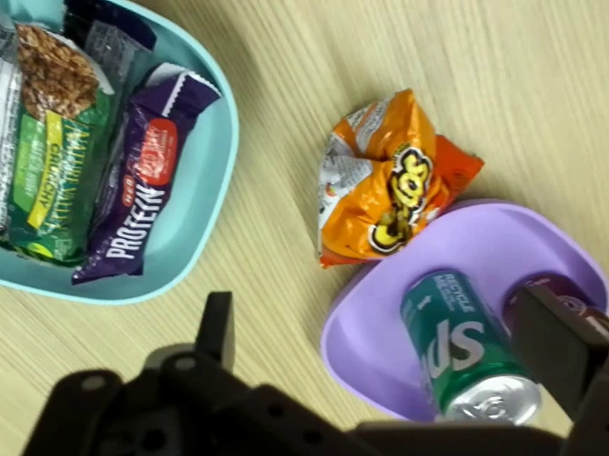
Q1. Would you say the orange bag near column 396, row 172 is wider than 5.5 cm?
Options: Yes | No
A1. Yes

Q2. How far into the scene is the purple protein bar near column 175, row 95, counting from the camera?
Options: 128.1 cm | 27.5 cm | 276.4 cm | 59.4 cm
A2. 27.5 cm

